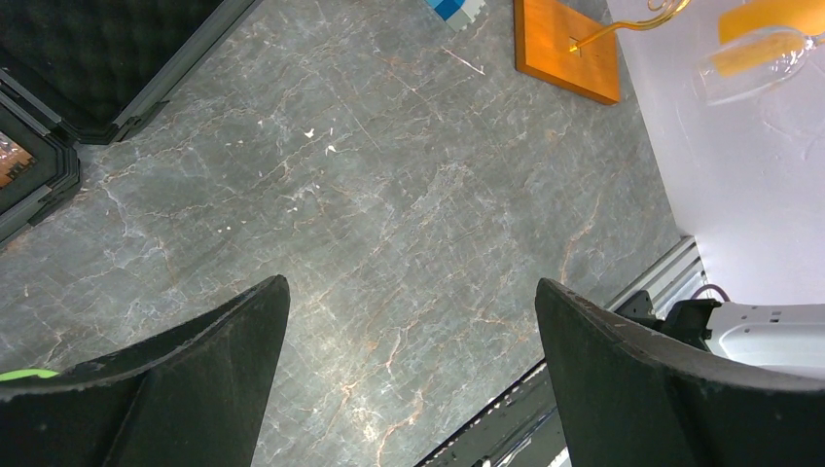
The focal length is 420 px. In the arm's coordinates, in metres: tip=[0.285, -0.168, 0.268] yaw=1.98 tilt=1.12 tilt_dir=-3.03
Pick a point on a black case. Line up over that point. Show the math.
Black case: at (98, 55)
Spot straight below the gripper: (265, 296)
Gap right in the image ~ -0.123 m
Gap up in the image ~ 0.150 m
Image right, in the arm's axes = (cos(yaw), sin(yaw)) = (cos(1.98), sin(1.98)) = (-0.398, 0.917)
Image up, in the arm's axes = (-sin(yaw), cos(yaw)) = (-0.917, -0.398)
Move = gap right * image right + gap up * image up = -0.123 * (-0.398, 0.917) + 0.150 * (-0.917, -0.398) = (-0.089, -0.172) m
Target = tip + move = (0.285, -0.168) + (-0.089, -0.172) = (0.196, -0.340) m
Distance to move = sqrt((-0.089)**2 + (-0.172)**2) = 0.194 m
Lined up to begin with (within 0.02 m)? 0.194 >= 0.02, so no
